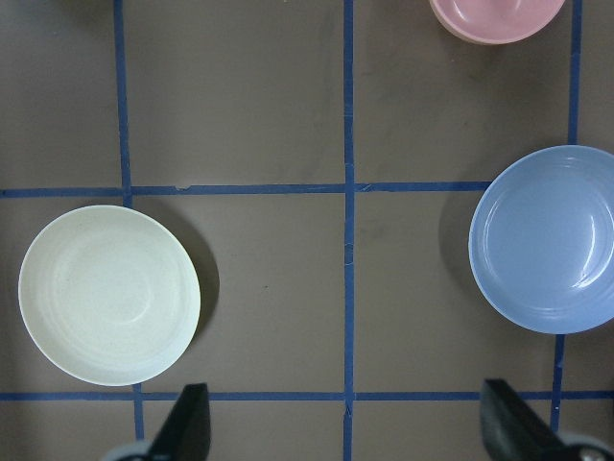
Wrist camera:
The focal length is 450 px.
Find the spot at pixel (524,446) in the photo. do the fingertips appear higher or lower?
The fingertips are higher in the photo.

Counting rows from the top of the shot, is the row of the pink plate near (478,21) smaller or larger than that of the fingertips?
The row number is smaller for the pink plate near (478,21).

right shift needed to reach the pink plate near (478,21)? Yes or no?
Yes.

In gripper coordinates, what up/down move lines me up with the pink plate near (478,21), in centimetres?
Shift 23.7cm up.

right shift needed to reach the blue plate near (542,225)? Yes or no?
Yes.

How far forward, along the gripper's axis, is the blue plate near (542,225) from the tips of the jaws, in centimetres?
It's 32.9cm.

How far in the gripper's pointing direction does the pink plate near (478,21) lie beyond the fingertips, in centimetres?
Still 32.3cm.

